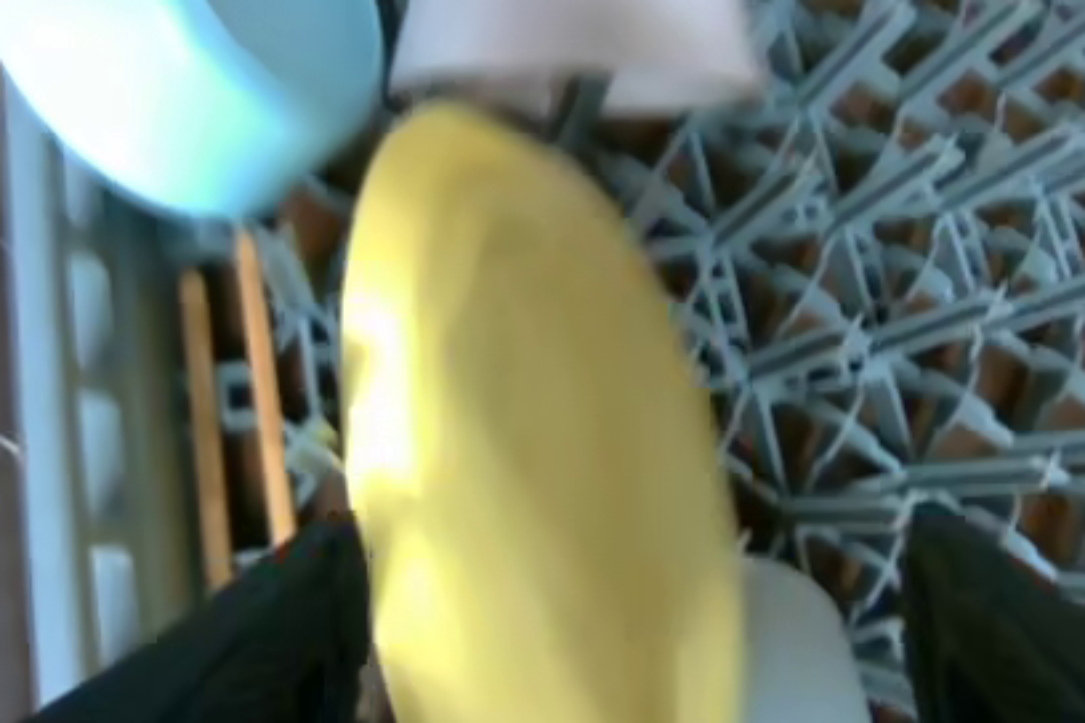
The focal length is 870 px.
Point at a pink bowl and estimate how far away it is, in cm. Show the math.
Pixel: (575, 6)
Edges: (408, 7), (745, 7)
Size in the image = 745 − 408 = 337 px
Real size ≈ 10.8 cm
Distance = focal length × real size ÷ size in the image = 870 × 10.8 ÷ 337 = 27.9 cm
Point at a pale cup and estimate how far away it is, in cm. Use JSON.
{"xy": [799, 657], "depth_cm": 24.4}
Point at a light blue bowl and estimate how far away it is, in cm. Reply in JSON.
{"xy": [176, 6], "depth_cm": 21.1}
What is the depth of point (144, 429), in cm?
24.7
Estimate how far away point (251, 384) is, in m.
0.288
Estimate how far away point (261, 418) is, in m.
0.284
